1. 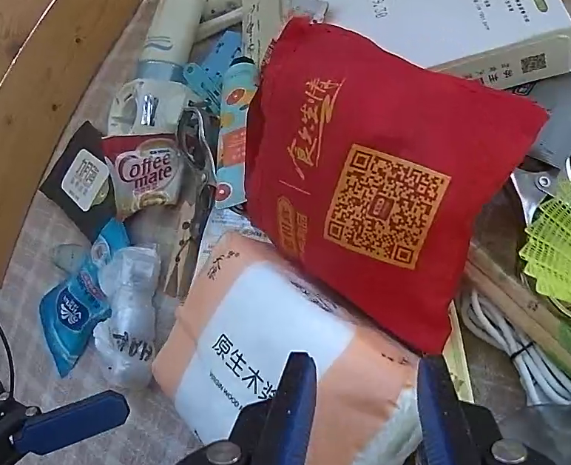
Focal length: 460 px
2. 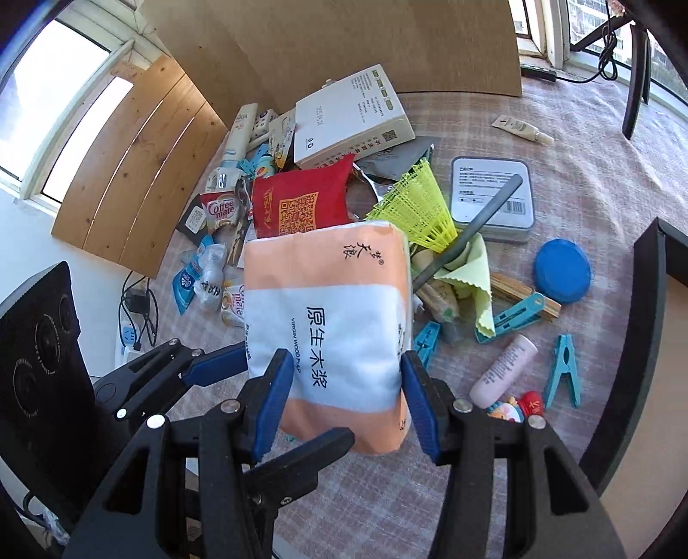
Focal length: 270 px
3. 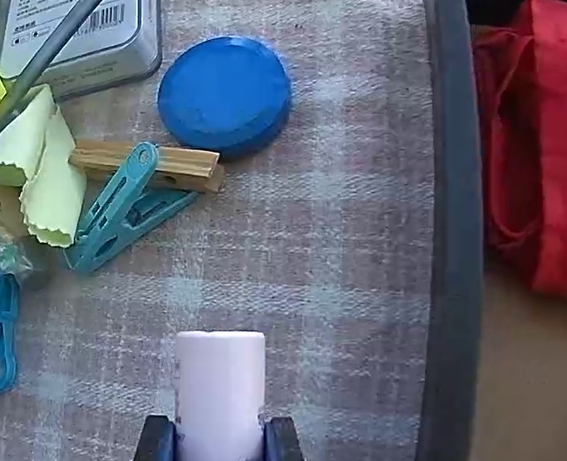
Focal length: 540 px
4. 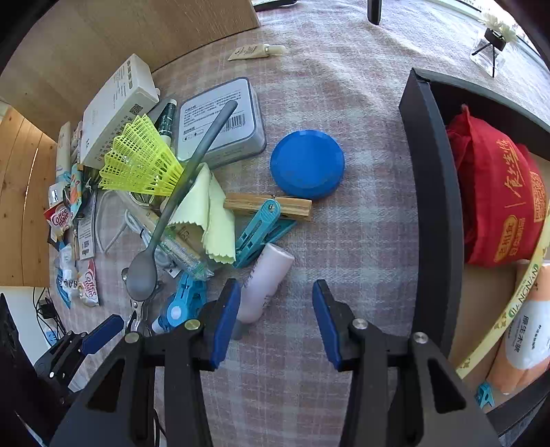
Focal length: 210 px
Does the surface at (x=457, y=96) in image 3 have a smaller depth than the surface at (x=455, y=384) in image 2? yes
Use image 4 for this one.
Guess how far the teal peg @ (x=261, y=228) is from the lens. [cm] 12.3
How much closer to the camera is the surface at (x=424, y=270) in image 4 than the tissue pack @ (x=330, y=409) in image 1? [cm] 3.0
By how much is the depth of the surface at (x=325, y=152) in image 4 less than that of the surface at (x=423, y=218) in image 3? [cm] 5.5
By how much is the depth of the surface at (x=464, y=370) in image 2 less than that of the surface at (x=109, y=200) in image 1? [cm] 15.4
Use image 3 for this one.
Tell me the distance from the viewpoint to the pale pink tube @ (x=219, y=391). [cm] 11.1
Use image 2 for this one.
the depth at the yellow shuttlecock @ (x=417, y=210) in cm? 15.5
